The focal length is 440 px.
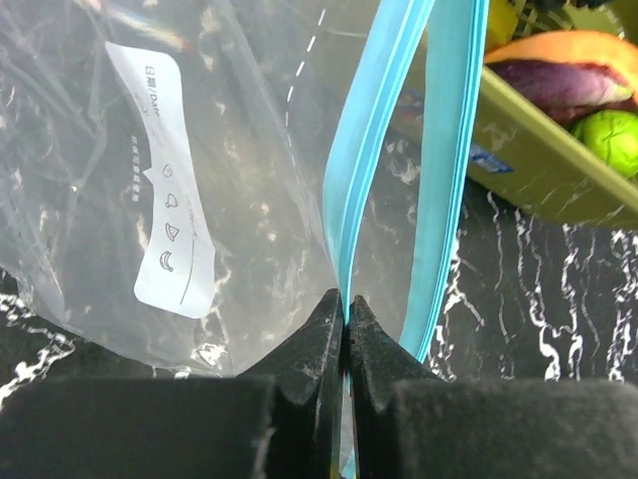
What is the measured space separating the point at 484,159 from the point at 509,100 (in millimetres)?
101

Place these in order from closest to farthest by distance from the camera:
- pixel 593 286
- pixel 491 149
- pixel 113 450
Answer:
pixel 113 450 → pixel 491 149 → pixel 593 286

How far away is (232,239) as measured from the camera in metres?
0.34

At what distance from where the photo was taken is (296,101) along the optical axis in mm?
348

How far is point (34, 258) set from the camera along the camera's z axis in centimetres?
29.4

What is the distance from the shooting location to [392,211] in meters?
0.38

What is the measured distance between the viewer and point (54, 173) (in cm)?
29.6

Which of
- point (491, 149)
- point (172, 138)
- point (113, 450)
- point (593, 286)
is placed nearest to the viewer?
point (113, 450)

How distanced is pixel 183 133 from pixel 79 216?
3.53 inches

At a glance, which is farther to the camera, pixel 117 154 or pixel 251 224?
pixel 251 224

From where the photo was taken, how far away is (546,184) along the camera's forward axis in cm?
30.5

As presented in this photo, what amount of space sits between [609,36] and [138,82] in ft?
1.30

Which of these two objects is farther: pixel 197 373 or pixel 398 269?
pixel 398 269

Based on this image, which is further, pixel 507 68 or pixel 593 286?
pixel 593 286

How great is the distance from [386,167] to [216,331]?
194 mm

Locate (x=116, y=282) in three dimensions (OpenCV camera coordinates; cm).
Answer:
(-13.9, 3.0, 31.1)

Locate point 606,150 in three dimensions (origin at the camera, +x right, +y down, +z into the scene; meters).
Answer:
(0.254, -0.079, 0.364)

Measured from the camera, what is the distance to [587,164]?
0.24 m

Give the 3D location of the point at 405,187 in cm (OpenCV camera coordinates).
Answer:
(7.8, -4.7, 38.4)

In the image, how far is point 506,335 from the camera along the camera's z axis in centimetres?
43.0

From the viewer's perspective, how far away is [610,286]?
0.48 metres

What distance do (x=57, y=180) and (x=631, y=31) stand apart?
0.54 metres

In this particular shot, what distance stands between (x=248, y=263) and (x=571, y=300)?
357 millimetres
